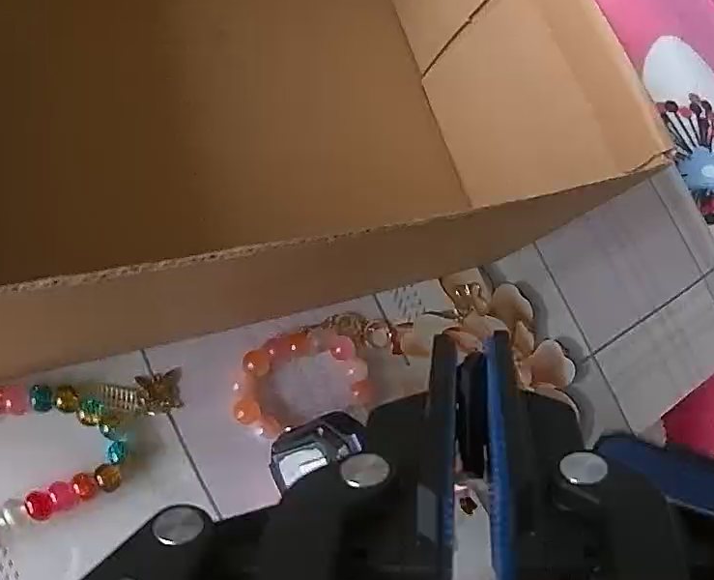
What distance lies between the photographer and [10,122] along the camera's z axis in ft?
0.670

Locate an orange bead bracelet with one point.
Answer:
[258,403]

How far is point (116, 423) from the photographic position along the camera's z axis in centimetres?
19.5

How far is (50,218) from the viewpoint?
0.204 metres

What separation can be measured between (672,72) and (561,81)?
8.98 inches

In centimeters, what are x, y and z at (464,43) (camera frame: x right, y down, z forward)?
(5.0, -12.0, 26.8)

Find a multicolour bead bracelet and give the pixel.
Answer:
(50, 500)

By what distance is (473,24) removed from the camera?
0.260 metres

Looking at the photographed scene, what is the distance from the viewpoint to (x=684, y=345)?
31.5 centimetres

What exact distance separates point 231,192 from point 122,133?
53 mm

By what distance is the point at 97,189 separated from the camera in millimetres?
215

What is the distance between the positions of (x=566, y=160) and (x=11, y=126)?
23.1 centimetres

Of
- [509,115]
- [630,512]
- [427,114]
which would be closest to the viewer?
[630,512]

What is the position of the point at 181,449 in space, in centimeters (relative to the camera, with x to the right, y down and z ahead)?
(-6.5, 5.9, 20.5)

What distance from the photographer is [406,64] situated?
299 mm

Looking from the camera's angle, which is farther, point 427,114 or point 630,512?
point 427,114

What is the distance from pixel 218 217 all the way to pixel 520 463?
179mm

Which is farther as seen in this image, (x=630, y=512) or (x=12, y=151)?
(x=12, y=151)

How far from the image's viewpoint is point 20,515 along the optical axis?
172 mm
